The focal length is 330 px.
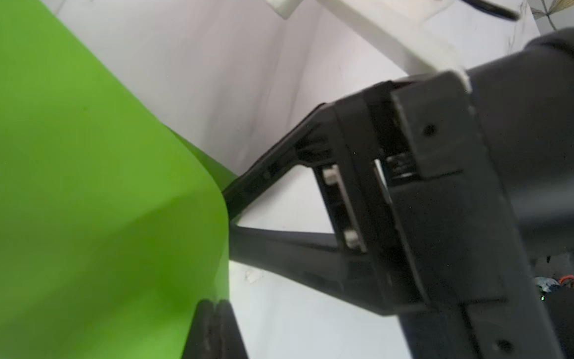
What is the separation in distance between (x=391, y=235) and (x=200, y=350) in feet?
0.21

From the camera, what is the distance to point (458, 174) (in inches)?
3.22

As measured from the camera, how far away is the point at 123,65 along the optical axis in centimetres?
12.9

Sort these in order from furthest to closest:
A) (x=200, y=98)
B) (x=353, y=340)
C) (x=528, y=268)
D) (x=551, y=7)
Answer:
(x=551, y=7) > (x=353, y=340) > (x=200, y=98) > (x=528, y=268)

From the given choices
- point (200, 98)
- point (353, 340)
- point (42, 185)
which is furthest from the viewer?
point (353, 340)

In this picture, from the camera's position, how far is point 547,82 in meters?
0.10

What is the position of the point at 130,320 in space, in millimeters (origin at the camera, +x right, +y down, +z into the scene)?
(-64, 53, 132)

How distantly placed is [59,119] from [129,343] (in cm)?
8.8

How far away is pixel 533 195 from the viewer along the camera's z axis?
3.91 inches

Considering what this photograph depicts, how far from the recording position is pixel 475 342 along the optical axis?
3.57 inches

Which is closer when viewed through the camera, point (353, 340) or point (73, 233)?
point (73, 233)

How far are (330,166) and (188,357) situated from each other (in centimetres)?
7.1

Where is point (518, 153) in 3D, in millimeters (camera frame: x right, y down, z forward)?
(57, -7, 99)

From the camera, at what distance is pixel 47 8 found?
10.8 cm

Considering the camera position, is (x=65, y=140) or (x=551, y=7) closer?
(x=65, y=140)

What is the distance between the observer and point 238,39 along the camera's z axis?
0.17 meters

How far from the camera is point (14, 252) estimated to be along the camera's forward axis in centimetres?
10.6

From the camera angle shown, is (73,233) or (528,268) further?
(73,233)

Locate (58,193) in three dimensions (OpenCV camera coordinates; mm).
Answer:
(-87, 6, 114)

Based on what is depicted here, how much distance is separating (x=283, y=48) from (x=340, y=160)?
4.10 inches

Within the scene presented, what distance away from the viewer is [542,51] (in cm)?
11.1

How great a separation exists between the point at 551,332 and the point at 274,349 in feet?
0.41

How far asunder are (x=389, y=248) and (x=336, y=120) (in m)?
0.04
